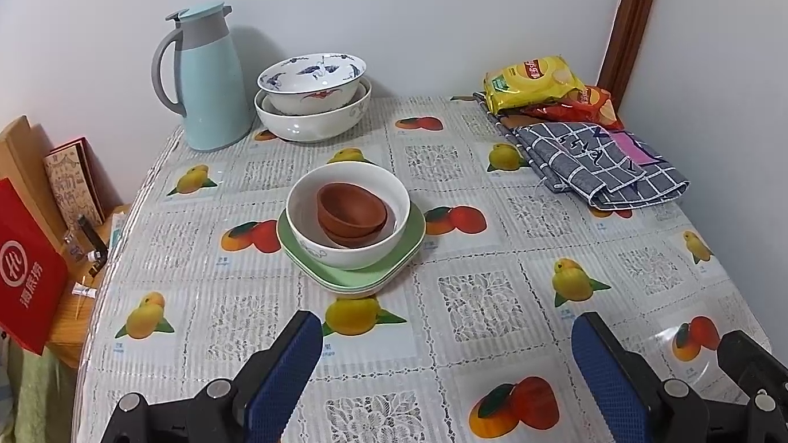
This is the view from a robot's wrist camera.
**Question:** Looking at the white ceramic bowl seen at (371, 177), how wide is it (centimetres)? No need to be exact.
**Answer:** Roughly 12 cm

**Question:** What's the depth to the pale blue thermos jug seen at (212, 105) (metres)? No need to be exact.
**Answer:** Roughly 0.45 m

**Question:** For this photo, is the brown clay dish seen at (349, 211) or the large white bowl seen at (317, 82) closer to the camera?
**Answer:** The brown clay dish

